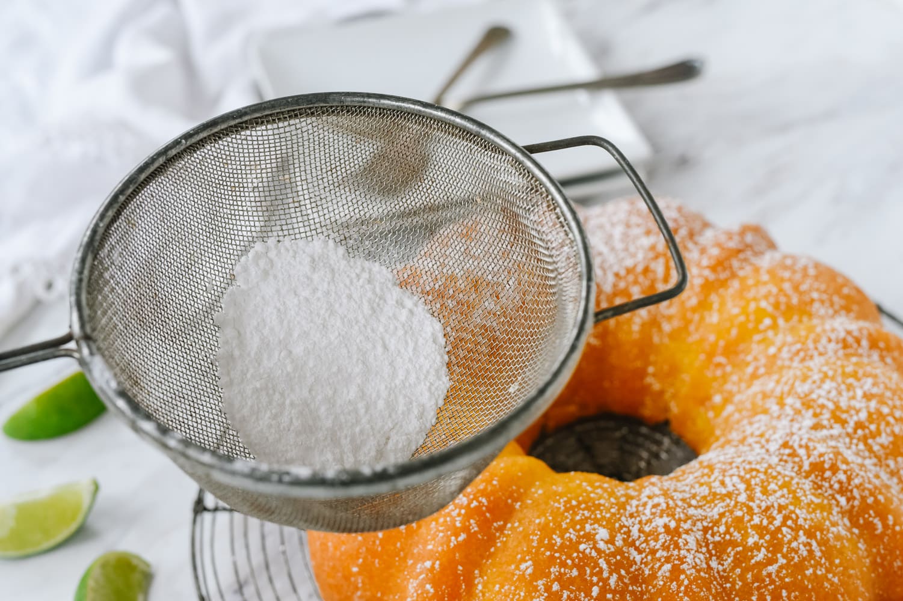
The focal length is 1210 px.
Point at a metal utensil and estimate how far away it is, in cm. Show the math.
Pixel: (598, 84)
Edge pixels: (444, 104), (701, 68)
Size in the image = √((701 − 444)² + (104 − 68)²) = 260 px
Real size ≈ 13.4 cm
Depth = focal length × real size ÷ size in the image = 1210 × 13.4 ÷ 260 = 62.4 cm
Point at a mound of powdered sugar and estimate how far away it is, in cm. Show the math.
Pixel: (327, 357)
Edge pixels: (235, 267), (417, 446)
Size in the image = √((417 − 235)² + (446 − 267)²) = 255 px
Real size ≈ 8.5 cm
Depth = focal length × real size ÷ size in the image = 1210 × 8.5 ÷ 255 = 40.3 cm
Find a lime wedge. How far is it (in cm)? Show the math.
Pixel: (115, 579)
Edge pixels: (76, 589), (150, 571)
Size in the image = √((150 − 76)² + (589 − 571)²) = 76 px
Real size ≈ 2.8 cm
Depth = focal length × real size ÷ size in the image = 1210 × 2.8 ÷ 76 = 44.6 cm
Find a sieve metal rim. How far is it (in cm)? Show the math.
Pixel: (298, 475)
Edge pixels: (74, 327), (591, 327)
Size in the image = 591 − 74 = 517 px
Real size ≈ 14.6 cm
Depth = focal length × real size ÷ size in the image = 1210 × 14.6 ÷ 517 = 34.2 cm
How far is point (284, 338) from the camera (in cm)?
40.5
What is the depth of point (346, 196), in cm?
44.1
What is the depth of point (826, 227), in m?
0.601
